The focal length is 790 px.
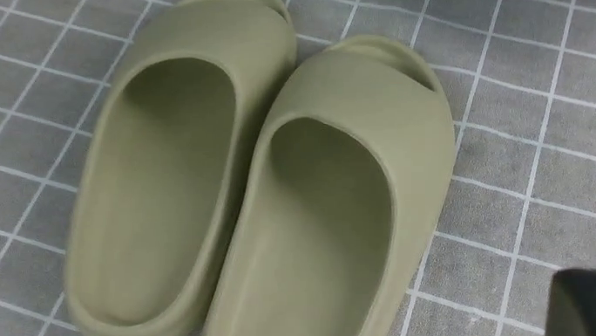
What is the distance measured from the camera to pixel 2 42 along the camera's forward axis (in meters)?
0.565

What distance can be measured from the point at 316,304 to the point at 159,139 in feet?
0.479

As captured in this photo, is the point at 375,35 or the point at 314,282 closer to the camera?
the point at 314,282

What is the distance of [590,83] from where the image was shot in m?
0.515

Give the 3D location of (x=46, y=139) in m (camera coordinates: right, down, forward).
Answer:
(-0.167, -0.019, 0.520)

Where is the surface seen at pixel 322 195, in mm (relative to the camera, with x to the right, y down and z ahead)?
(15, 16, 467)

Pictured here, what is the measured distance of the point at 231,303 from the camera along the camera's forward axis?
0.424 metres

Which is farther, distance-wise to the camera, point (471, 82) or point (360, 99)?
point (471, 82)

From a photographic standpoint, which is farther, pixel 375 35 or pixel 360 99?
pixel 375 35

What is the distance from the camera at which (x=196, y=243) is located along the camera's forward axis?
1.505ft

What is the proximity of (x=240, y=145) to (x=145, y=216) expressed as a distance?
78mm

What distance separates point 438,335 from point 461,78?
174mm

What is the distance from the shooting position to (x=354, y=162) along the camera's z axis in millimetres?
474

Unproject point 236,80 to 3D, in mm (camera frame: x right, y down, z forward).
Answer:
(-34, -49, 439)

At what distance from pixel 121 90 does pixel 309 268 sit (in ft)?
0.493

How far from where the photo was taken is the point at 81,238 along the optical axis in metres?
0.451

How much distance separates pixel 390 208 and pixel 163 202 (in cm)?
13.7

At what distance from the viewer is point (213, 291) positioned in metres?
0.445

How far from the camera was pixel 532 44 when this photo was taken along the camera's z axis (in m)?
0.534

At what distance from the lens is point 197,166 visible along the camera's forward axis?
0.487 meters

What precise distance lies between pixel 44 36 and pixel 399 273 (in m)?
0.315
